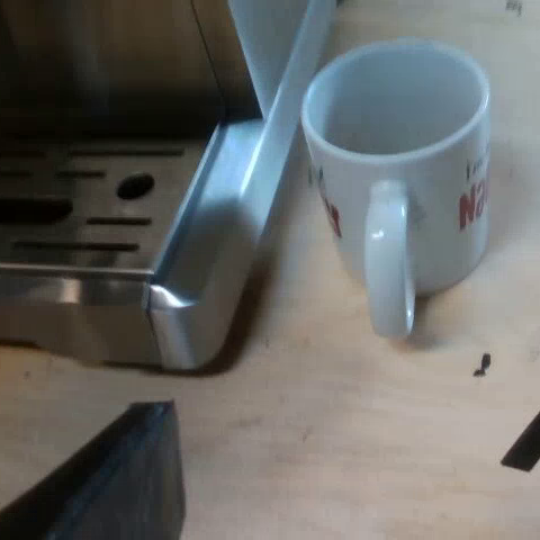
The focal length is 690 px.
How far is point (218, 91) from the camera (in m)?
0.357
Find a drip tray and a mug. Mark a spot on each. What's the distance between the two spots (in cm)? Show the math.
Drip tray: pixel (84, 215), depth: about 33.0 cm
Mug: pixel (399, 158), depth: about 27.3 cm
Offset across the image: about 14.8 cm
Depth offset = 33.0 - 27.3 = 5.7 cm
Distance = sqrt(offset across the image^2 + depth offset^2) = sqrt(14.8^2 + 5.7^2) = 15.9 cm
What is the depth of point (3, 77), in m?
0.373
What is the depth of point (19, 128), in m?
0.383
